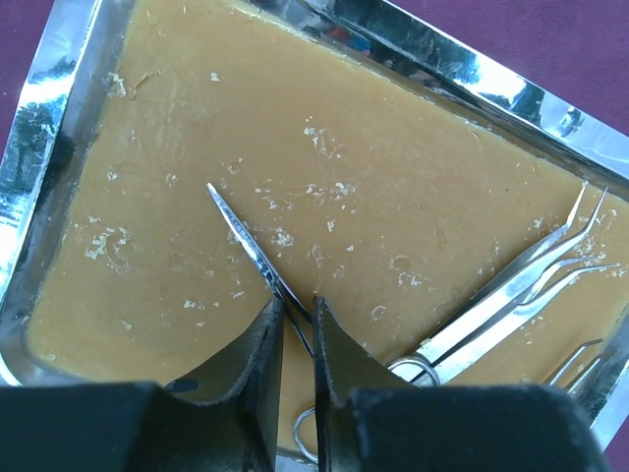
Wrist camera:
Of the point at (347, 379) and the point at (586, 250), the more remote from the camera is the point at (586, 250).
A string stretched from the point at (355, 195) to the point at (428, 279) would measure 5 centimeters.
The direct distance between the point at (347, 379) and the point at (586, 250) works out to 13 centimeters.
The point at (2, 150) is at a depth of 14 centimeters.
From the lens, the point at (458, 296) is about 16 centimeters away.
The camera sees the point at (355, 195) at a depth of 15 centimeters.
The real-world distance between the point at (593, 145) and the point at (458, 296) is approximately 7 centimeters.
The point at (593, 145) is at a depth of 14 centimeters.
